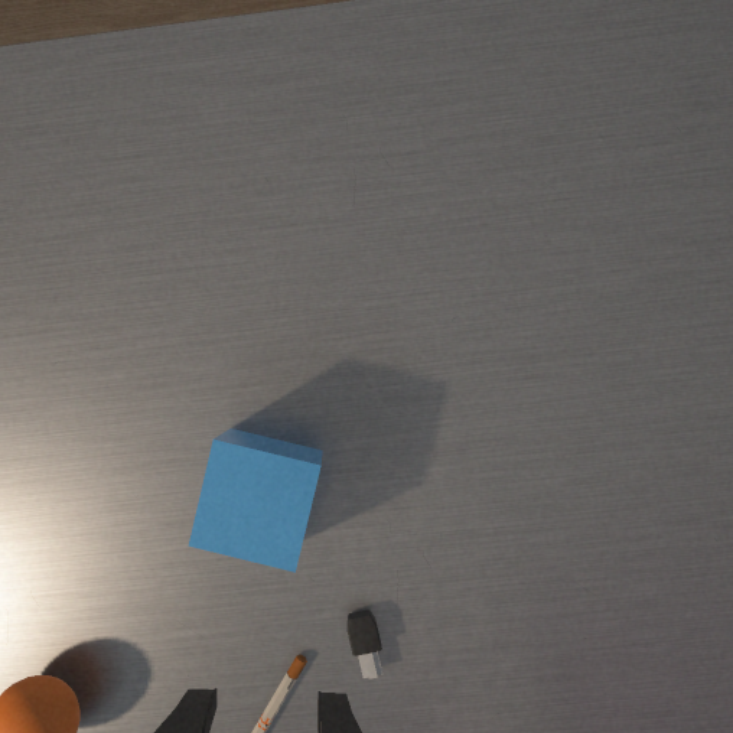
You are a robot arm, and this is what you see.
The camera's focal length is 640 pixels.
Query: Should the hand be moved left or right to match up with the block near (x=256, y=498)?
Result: Left
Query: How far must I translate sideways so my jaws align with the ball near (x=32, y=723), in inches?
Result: Left by 5.5 in
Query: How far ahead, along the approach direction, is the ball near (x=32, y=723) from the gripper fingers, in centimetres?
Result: Around 19.1 cm
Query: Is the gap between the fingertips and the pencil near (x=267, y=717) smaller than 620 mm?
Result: Yes
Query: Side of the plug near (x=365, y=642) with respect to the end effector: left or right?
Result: Right
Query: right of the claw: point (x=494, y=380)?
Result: Yes
